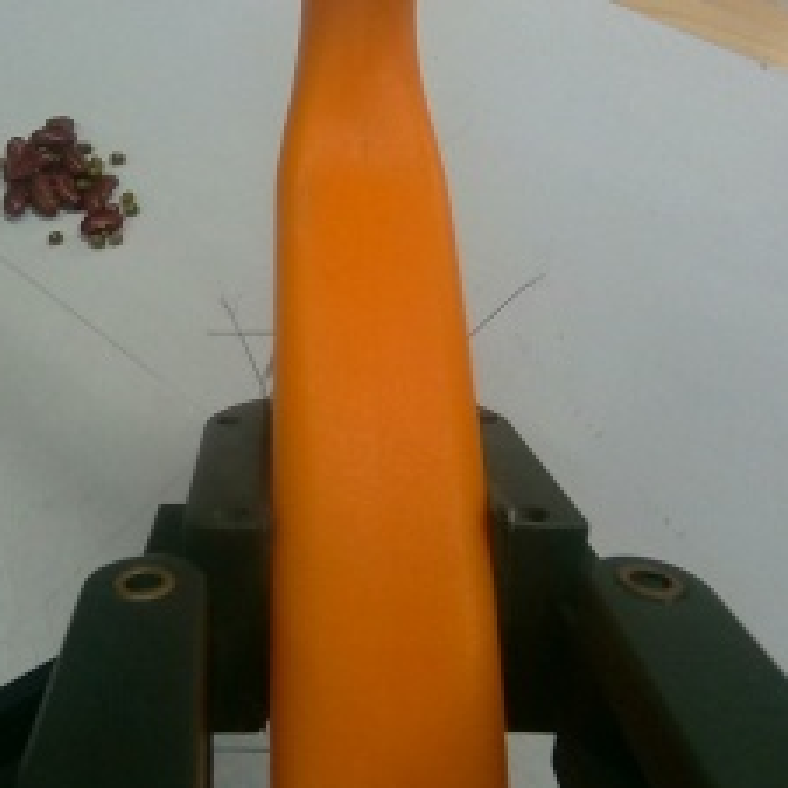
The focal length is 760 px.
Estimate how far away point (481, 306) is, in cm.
24.9
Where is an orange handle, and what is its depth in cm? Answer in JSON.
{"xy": [390, 719], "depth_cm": 7.0}
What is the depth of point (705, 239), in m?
0.271
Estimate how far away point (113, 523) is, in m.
0.202
